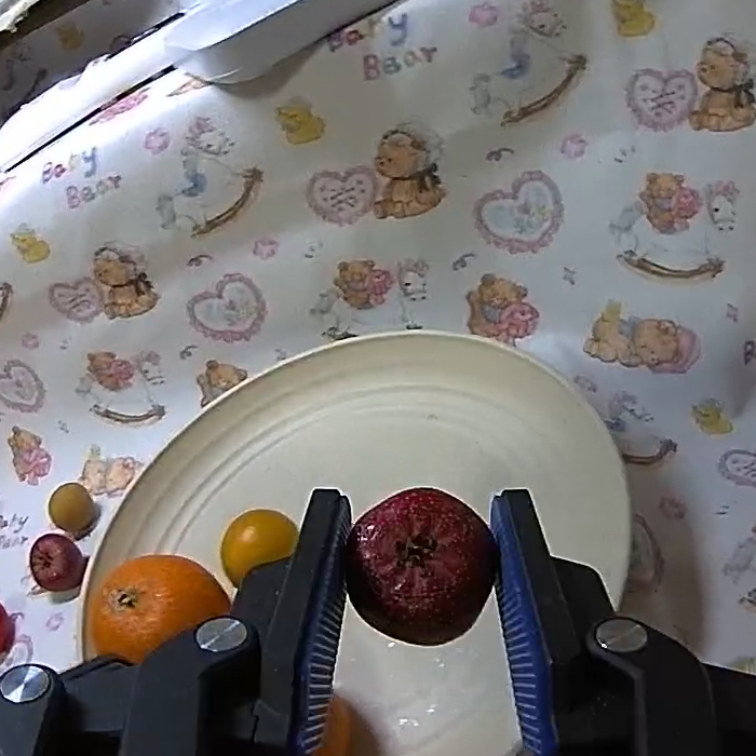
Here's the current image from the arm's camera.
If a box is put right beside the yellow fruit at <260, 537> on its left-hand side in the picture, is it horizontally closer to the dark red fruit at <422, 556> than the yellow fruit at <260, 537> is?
no

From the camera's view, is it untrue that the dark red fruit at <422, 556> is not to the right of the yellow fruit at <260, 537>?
yes

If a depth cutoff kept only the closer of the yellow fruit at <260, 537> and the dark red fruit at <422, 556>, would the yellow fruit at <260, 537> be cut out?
yes

